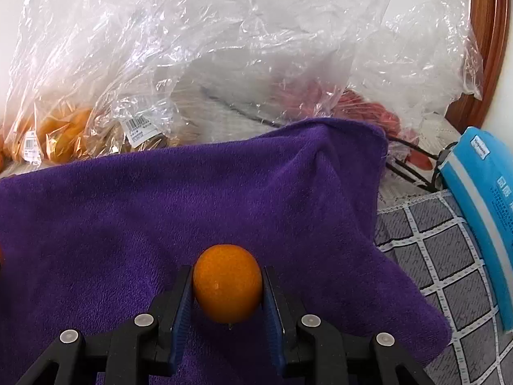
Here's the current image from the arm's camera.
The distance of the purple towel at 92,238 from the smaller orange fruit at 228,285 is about 11.7 centimetres.
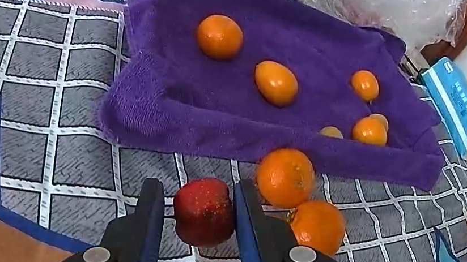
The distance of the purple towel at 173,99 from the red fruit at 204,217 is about 10.9 centimetres.
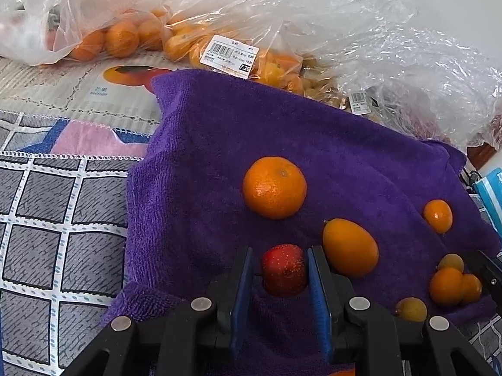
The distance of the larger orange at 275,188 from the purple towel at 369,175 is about 13.0 centimetres.
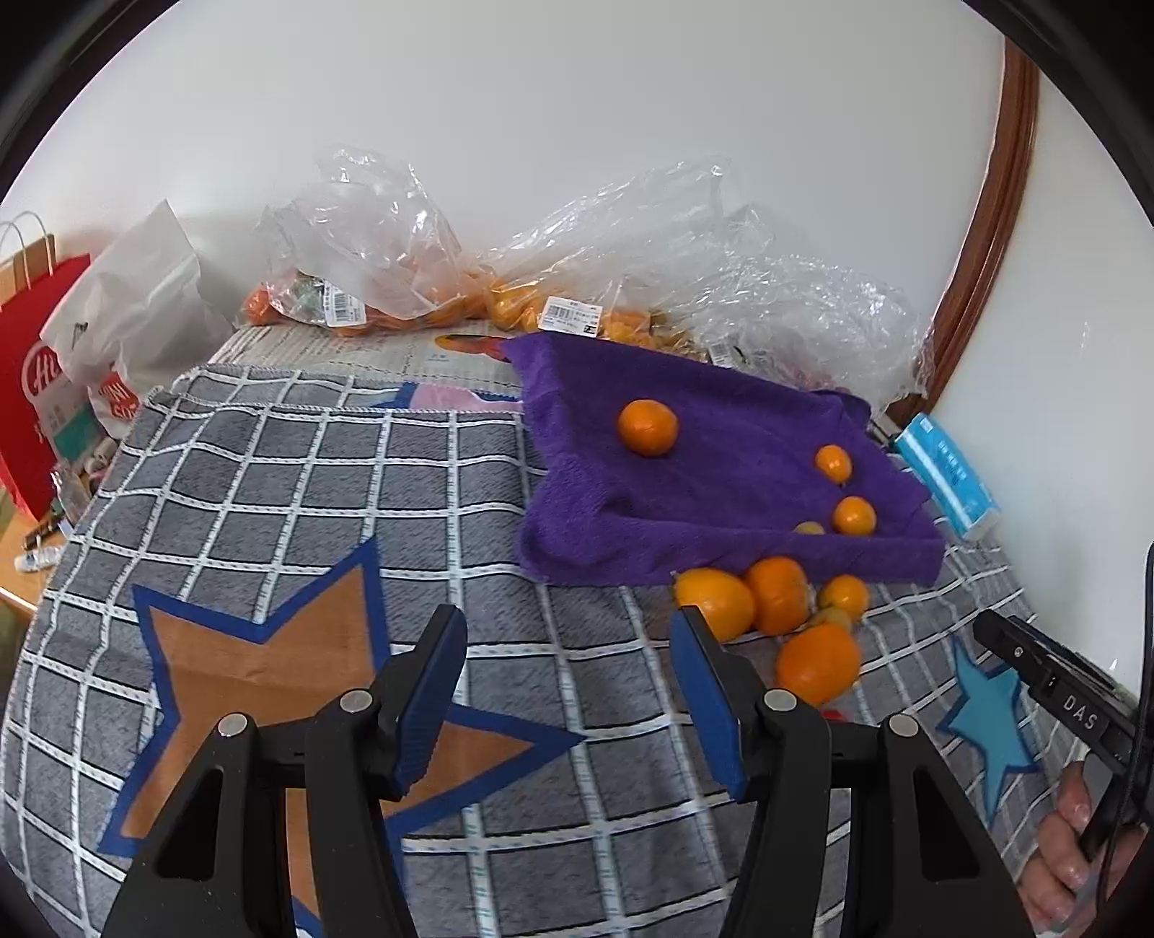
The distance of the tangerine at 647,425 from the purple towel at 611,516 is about 10.6 centimetres.
